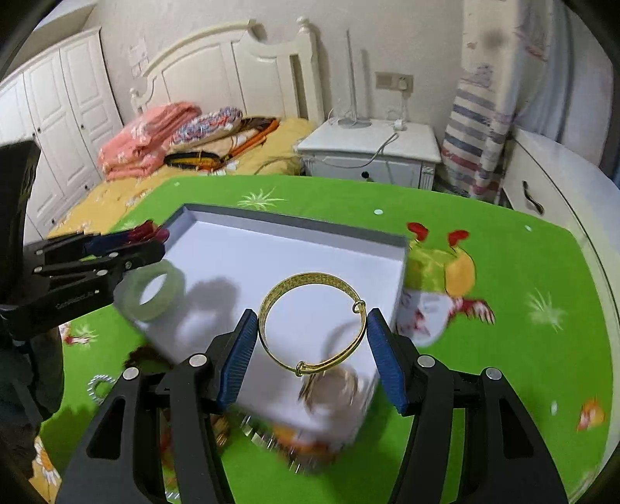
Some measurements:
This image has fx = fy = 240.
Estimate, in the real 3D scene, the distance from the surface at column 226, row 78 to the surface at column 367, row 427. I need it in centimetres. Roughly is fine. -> 149 centimetres
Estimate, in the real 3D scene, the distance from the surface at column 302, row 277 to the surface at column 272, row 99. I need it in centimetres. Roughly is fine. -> 124 centimetres
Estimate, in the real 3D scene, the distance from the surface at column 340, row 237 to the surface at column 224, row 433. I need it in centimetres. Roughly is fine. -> 20 centimetres
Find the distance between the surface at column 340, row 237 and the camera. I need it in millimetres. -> 228 millimetres
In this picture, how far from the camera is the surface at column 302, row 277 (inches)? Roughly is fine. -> 6 inches
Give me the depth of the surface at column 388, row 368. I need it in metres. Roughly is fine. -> 0.08 metres
